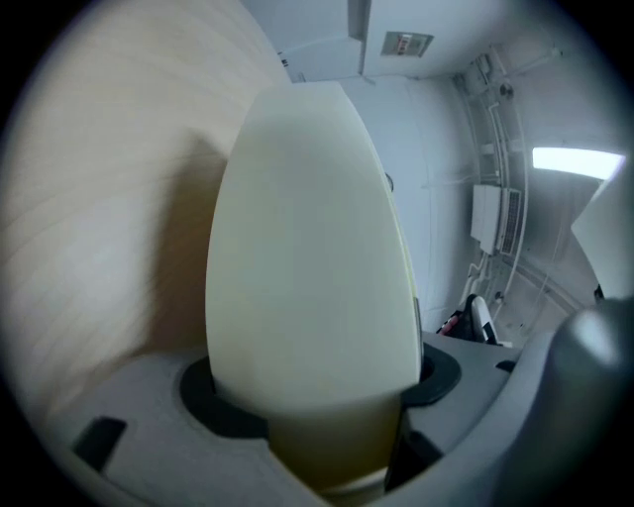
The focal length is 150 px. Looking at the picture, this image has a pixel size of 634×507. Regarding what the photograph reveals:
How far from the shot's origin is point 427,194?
1.863 metres

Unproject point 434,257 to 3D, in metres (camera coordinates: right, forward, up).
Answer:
(2.019, 2.271, -0.082)

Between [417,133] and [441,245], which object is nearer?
[417,133]

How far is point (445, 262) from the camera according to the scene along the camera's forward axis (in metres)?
2.274

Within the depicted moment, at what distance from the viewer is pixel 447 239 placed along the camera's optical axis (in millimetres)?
2087

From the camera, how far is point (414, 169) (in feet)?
5.751

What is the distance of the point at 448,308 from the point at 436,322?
46.0 centimetres

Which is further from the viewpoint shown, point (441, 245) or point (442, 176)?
point (441, 245)

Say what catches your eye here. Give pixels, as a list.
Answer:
- board [308,249]

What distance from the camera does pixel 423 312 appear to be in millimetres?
2807

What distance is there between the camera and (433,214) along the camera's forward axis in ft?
6.461

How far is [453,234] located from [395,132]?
1.859 m

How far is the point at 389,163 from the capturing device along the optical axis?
178.3 cm

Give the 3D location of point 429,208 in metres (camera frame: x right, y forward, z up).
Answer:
(1.672, 1.943, 0.688)

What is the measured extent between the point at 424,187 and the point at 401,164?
48.2 centimetres

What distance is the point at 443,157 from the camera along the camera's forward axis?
62.19 inches

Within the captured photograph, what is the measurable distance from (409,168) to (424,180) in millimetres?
289
